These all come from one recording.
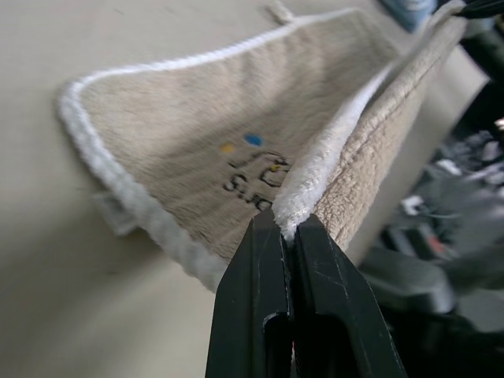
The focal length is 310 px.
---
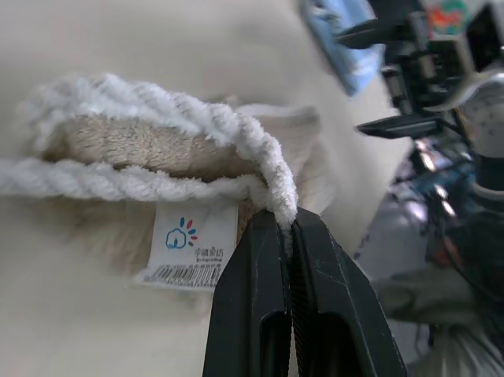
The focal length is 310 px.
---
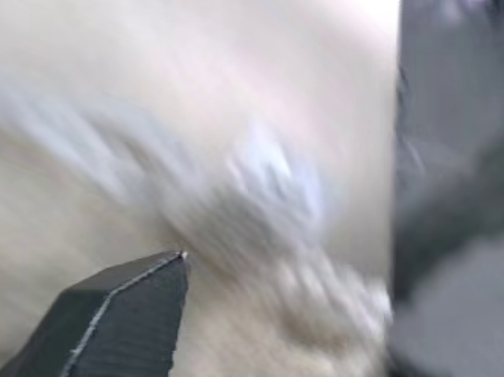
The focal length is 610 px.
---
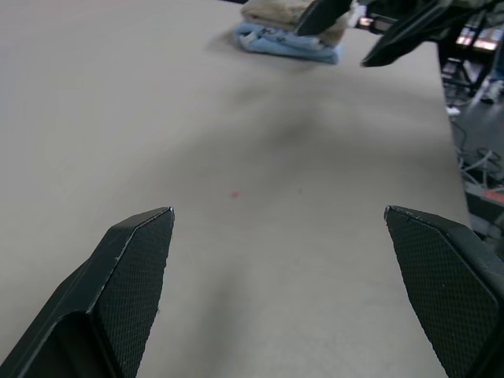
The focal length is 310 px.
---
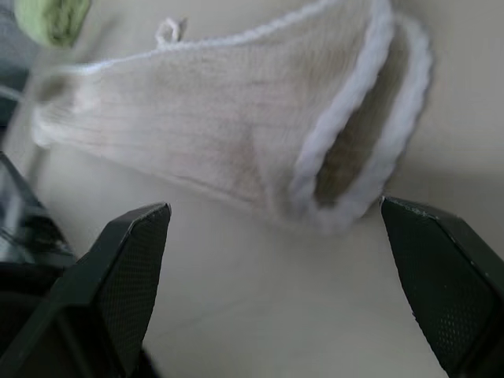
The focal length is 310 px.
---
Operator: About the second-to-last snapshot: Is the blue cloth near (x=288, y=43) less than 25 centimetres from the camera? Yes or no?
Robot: No
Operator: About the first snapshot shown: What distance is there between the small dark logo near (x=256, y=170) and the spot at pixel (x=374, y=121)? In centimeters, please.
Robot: 7 centimetres
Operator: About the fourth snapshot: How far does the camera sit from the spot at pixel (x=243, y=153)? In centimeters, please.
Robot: 26 centimetres
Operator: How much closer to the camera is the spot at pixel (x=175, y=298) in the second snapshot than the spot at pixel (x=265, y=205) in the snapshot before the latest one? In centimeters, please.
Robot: 5 centimetres
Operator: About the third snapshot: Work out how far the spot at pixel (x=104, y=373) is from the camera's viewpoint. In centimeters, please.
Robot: 7 centimetres
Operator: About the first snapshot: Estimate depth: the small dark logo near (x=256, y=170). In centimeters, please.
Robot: 18 centimetres
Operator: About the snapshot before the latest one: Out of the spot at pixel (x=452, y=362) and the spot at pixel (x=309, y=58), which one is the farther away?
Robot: The spot at pixel (x=309, y=58)
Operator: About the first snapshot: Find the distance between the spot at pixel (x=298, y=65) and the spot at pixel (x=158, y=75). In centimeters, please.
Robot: 13 centimetres
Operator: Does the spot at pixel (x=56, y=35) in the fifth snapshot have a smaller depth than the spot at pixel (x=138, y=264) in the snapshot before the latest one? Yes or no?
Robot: No
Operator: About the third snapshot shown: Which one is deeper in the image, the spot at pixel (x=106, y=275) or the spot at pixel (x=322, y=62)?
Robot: The spot at pixel (x=322, y=62)
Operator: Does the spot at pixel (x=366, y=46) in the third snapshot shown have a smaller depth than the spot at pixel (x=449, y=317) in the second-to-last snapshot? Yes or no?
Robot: No
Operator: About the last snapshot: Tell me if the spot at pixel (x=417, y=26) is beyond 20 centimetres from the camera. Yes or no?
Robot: No
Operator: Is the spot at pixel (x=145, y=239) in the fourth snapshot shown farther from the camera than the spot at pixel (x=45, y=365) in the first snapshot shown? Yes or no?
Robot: No
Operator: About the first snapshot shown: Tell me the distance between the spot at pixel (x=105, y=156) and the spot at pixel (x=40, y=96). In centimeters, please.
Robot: 5 centimetres
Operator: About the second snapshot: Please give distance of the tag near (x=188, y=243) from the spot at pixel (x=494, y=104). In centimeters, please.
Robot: 33 centimetres
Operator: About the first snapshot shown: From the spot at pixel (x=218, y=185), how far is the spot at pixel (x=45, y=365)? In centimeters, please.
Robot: 10 centimetres
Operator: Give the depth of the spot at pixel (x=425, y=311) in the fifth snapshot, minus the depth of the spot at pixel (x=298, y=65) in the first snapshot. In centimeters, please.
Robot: -19 centimetres
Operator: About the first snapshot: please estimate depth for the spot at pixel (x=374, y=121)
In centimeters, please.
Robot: 13 centimetres
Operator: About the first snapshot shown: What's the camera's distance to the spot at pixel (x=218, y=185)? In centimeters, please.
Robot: 16 centimetres
